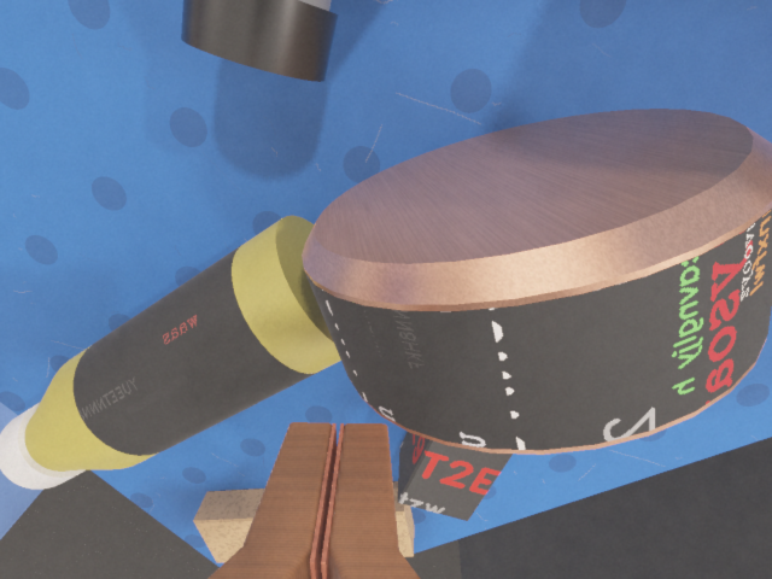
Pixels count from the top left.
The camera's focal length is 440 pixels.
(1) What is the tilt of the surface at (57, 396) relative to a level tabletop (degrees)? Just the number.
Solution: 51
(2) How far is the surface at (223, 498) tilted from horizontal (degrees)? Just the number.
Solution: 90
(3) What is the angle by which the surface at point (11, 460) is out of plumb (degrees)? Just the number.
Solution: 65
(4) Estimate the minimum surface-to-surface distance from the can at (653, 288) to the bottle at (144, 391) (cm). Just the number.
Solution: 0.4
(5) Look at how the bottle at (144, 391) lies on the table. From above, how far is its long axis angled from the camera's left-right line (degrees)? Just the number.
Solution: 33
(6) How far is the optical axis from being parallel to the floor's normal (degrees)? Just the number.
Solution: 29
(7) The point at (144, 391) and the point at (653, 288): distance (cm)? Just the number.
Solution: 12.4
